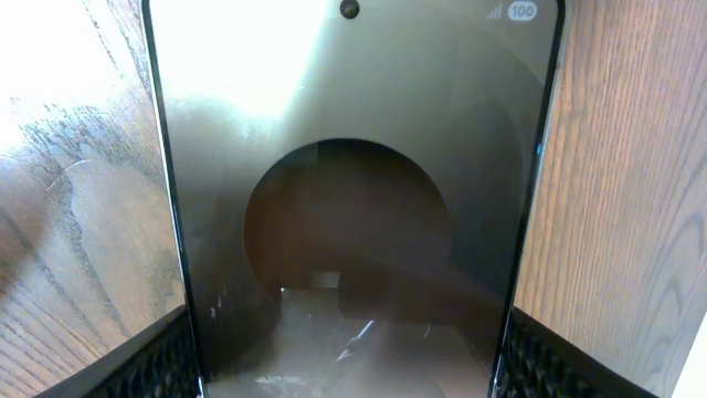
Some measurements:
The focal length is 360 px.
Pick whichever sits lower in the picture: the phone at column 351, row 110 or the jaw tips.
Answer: The jaw tips
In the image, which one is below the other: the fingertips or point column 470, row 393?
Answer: Point column 470, row 393
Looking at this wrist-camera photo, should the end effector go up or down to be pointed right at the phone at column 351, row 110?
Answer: Up
